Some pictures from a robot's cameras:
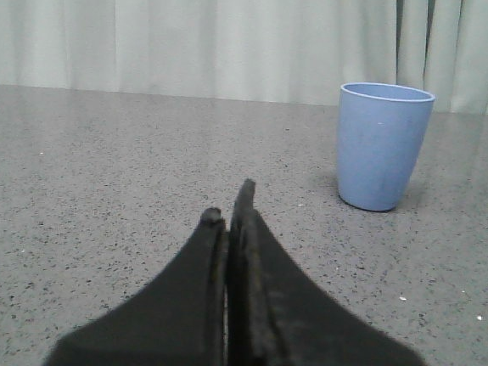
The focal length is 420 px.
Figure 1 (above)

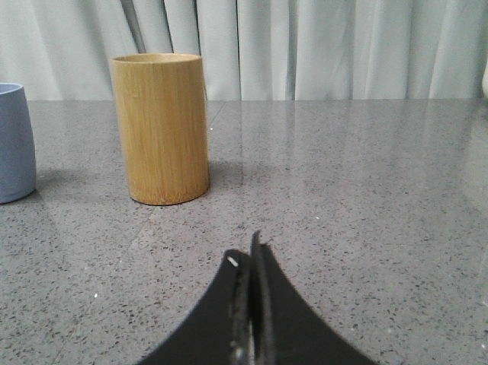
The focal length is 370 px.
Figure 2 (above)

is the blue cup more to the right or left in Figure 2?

left

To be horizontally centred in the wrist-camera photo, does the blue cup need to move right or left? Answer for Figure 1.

left

